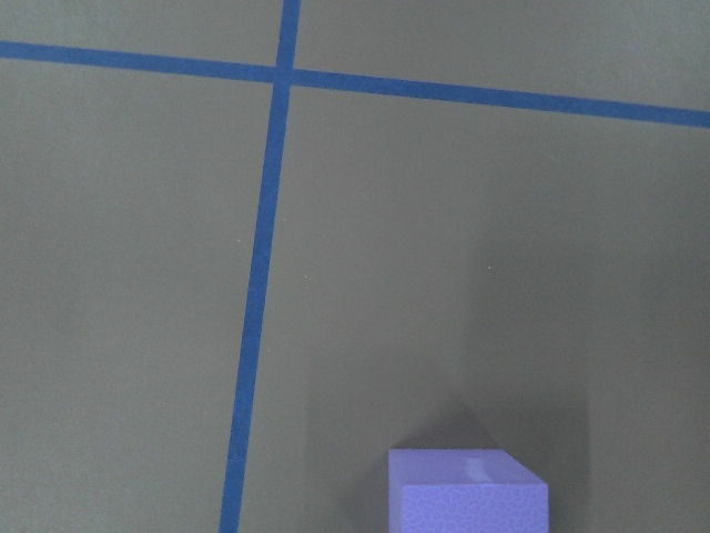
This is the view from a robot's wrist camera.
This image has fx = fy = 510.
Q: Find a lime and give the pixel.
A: I'd need a view that shows the lime, and this one doesn't.
